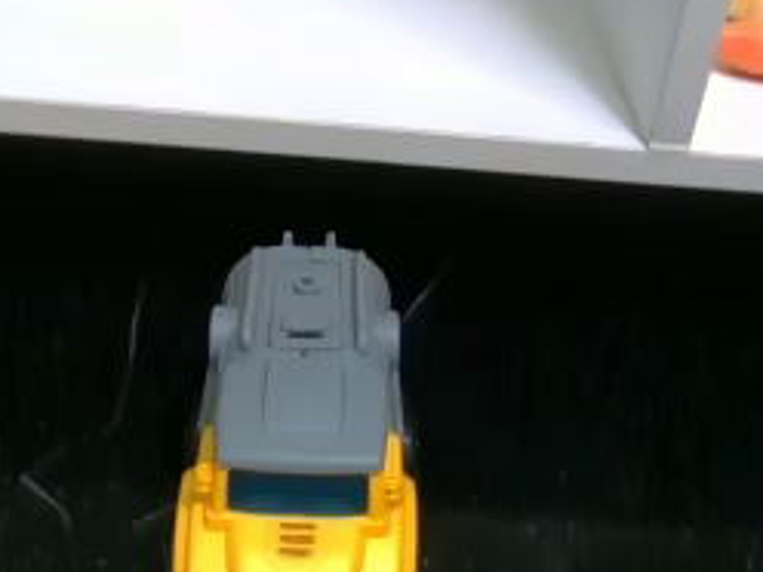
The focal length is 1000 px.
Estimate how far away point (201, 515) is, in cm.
21.7
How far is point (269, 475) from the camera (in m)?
0.214
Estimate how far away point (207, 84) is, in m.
0.306
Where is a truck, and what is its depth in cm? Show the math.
Pixel: (299, 496)
Edge pixels: (193, 452), (405, 458)
Size in pixels = √((405 - 193)² + (458 - 452)²) = 212 px
Actual size ≈ 4.7 cm
Distance from the camera = focal length × actual size / size in pixels = 1000 × 4.7 / 212 = 22.2 cm
